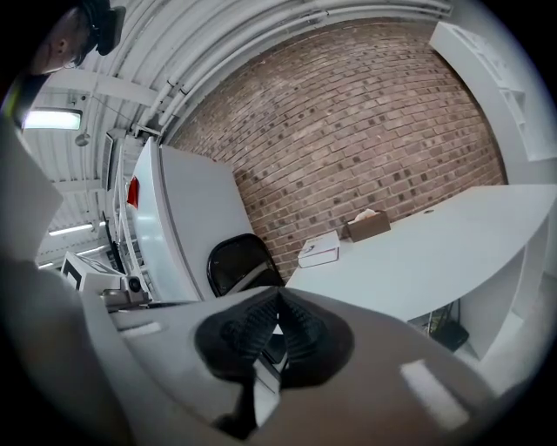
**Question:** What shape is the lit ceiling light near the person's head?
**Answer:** Rectangular

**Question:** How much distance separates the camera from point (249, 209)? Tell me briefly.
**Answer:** Somewhere near 95.8 centimetres.

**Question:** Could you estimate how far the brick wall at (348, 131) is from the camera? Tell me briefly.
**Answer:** Maybe 63.9 centimetres.

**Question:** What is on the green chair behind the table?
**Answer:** The chair is black, not green, and nothing can be clearly seen on it.

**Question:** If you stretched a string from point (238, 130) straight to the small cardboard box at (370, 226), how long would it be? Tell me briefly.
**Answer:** 113.0 centimetres or so.

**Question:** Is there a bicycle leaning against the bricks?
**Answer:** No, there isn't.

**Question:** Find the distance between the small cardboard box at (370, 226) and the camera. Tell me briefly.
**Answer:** Somewhere near 56.9 centimetres.

